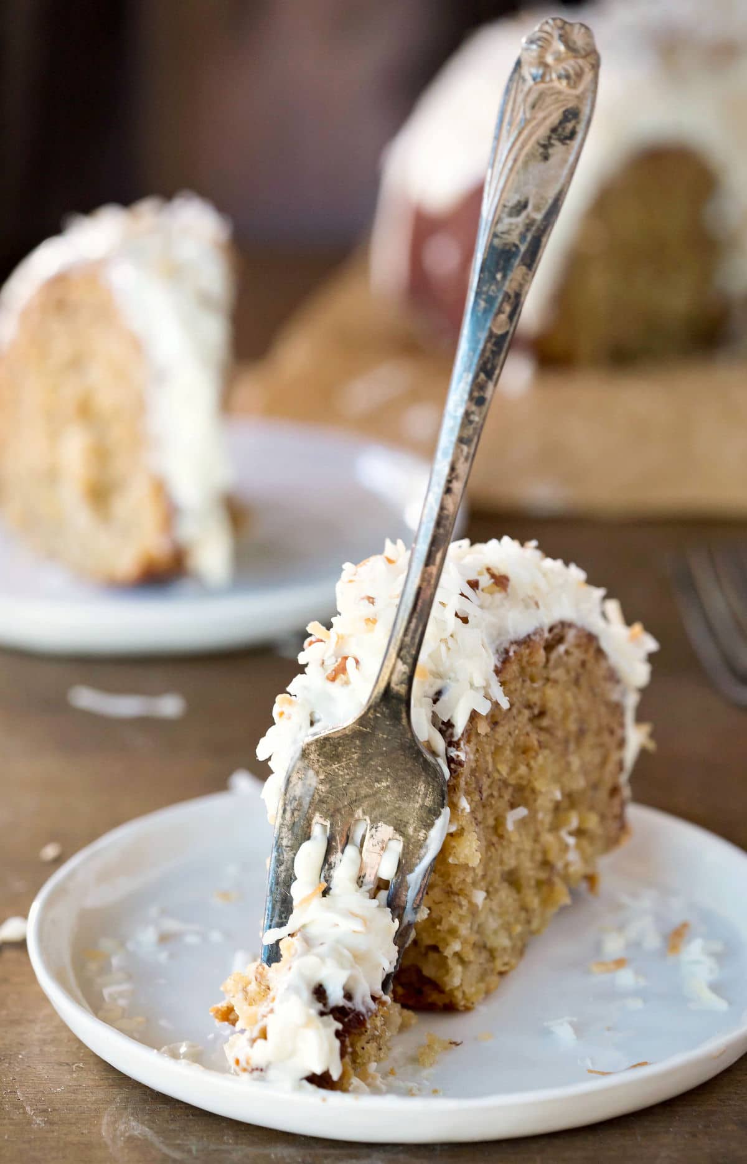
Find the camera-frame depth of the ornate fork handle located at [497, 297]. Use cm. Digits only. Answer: 36.8
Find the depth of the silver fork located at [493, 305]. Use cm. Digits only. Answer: 36.8
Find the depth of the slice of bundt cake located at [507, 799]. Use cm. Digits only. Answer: 40.3
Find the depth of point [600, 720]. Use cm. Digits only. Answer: 43.4
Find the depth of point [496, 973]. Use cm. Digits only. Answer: 39.6
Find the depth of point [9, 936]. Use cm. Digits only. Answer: 41.8
